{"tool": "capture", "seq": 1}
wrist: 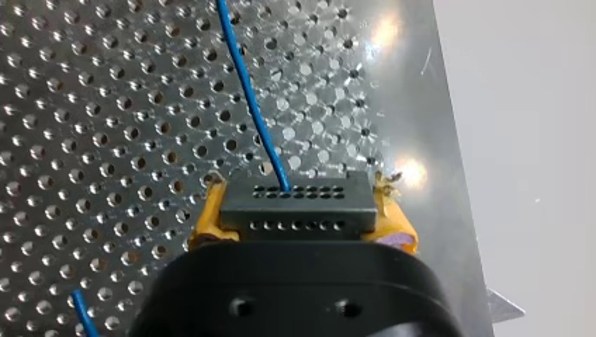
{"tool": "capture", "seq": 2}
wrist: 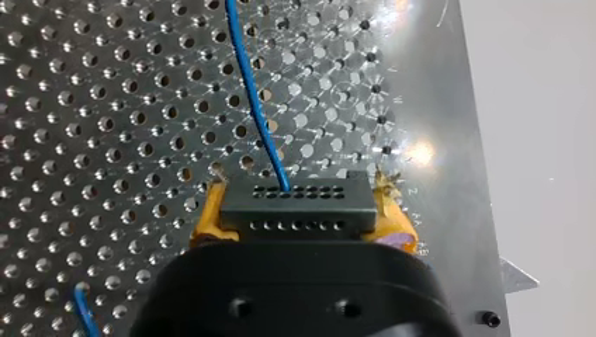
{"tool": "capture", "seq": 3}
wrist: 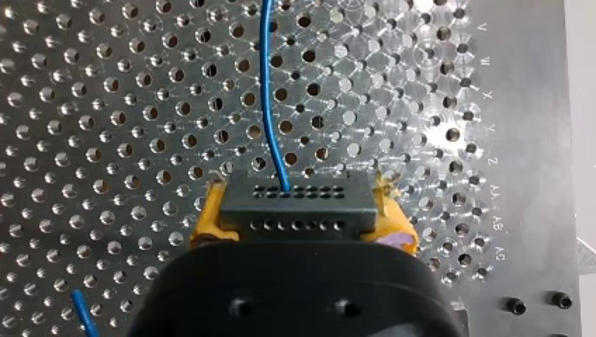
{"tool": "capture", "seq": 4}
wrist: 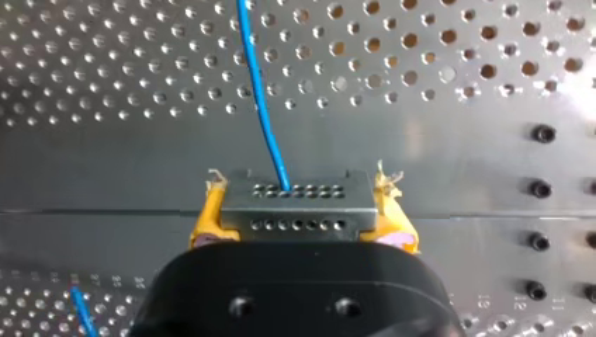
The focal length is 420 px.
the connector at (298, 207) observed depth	113 mm
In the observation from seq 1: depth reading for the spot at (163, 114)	273 mm
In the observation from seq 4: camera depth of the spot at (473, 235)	245 mm
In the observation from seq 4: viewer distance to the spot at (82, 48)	287 mm
